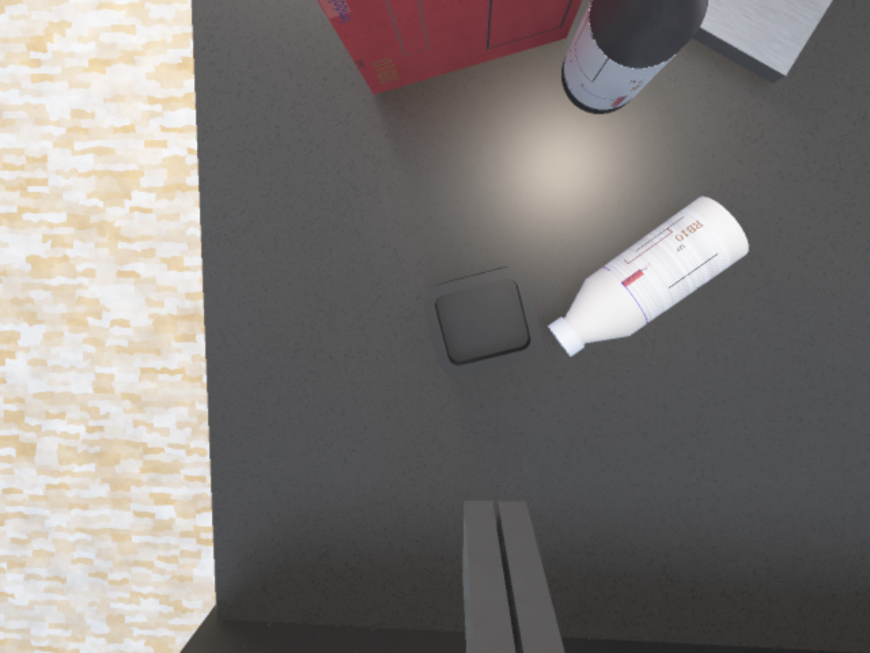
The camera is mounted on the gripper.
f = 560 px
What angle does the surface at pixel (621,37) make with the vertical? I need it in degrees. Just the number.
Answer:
27
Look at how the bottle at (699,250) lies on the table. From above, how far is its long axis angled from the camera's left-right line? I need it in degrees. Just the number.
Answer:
37
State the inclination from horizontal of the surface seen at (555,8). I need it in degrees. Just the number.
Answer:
90
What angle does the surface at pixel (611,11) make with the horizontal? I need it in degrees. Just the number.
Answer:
63
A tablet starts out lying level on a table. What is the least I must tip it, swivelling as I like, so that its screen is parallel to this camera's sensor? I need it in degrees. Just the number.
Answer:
8
